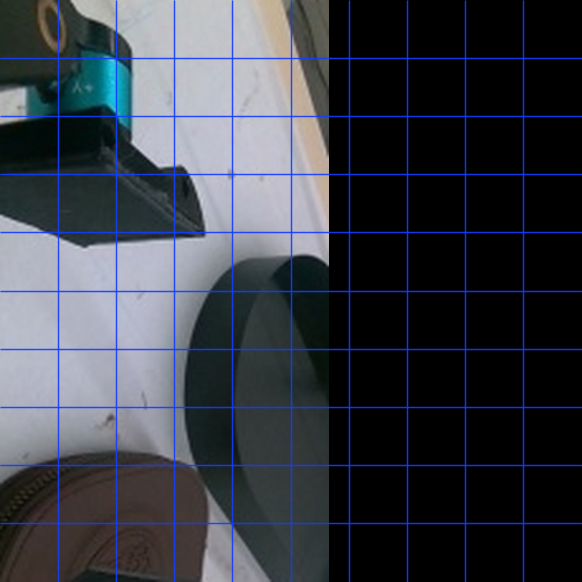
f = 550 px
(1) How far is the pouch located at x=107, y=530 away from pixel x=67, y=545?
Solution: 0.7 in
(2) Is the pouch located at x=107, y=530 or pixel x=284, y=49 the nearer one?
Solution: The pouch located at x=107, y=530
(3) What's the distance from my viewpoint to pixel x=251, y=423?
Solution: 12.6 in
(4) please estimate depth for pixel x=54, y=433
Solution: 8.2 in
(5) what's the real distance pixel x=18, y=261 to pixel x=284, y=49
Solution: 9.8 in
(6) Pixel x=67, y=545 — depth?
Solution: 6.9 in
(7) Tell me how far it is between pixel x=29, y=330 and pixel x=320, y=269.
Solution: 7.8 in
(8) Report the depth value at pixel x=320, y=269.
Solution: 13.2 in
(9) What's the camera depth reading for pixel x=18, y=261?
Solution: 7.9 in
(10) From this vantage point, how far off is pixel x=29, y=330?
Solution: 8.0 in
